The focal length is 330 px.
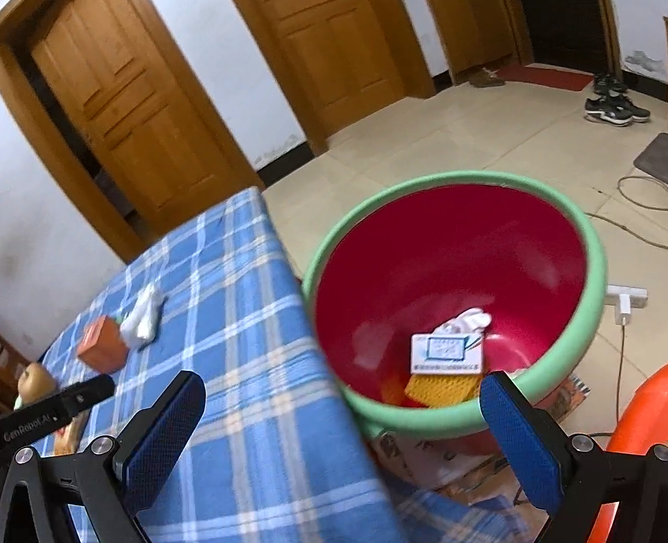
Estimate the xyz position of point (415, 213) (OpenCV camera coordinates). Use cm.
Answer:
(8.4, -6.1, 33.2)

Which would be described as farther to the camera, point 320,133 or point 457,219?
point 320,133

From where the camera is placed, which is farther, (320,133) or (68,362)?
(320,133)

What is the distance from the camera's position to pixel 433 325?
432 mm

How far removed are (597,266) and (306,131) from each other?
1.885 metres

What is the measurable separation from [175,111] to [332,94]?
39.29 inches

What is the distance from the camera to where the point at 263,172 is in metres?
1.845

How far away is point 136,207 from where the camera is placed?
1.995 meters

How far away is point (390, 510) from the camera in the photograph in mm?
124

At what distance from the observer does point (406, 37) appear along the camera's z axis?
1704 millimetres

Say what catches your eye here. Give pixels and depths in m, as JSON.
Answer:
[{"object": "power strip", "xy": [627, 298], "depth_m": 0.541}, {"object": "white-and-yellow packet", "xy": [446, 365], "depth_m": 0.369}, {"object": "basin", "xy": [459, 256], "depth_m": 0.360}]

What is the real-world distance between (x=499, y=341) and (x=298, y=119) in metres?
1.725

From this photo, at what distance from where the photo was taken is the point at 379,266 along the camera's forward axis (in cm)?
35.3

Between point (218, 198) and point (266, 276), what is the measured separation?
195.5 cm

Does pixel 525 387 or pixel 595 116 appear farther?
pixel 595 116

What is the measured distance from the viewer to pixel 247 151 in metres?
1.744

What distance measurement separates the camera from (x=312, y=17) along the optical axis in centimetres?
160.3

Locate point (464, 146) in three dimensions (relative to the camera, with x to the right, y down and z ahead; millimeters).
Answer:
(594, -578, 1358)
